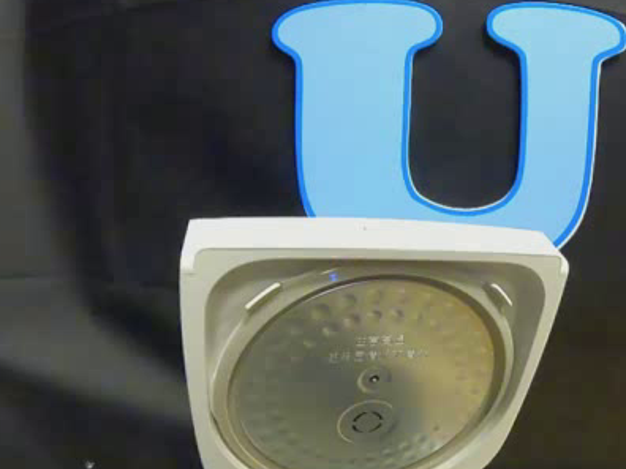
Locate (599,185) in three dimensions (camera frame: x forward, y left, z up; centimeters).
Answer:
(41.7, -26.3, 6.1)

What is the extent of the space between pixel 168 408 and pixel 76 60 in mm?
537

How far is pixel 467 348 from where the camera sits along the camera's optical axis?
31.6 centimetres

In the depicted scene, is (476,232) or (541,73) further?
(541,73)

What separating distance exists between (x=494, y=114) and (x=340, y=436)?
344mm

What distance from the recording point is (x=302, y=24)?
0.471 meters

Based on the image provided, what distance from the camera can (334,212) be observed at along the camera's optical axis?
1.644 feet

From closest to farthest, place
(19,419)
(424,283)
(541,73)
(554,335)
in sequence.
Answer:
(424,283) < (541,73) < (554,335) < (19,419)

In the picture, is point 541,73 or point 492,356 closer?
point 492,356

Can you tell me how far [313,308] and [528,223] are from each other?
263 mm

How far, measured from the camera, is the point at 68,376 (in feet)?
1.995

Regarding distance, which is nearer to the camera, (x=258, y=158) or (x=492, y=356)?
(x=492, y=356)

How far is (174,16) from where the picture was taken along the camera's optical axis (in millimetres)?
511

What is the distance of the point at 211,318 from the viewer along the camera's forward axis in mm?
271

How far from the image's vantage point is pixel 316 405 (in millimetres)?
312

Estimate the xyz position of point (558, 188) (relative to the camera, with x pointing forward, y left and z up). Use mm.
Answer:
(429, -224, 55)

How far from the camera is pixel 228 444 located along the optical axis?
305 millimetres

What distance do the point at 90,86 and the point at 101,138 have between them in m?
0.078

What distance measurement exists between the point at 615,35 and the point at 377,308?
0.367 metres

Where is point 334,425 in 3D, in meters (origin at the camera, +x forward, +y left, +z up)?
(0.321, -0.012, -0.147)

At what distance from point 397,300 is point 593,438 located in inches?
16.50

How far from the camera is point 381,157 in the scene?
47.7 cm

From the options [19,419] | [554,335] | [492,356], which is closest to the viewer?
[492,356]
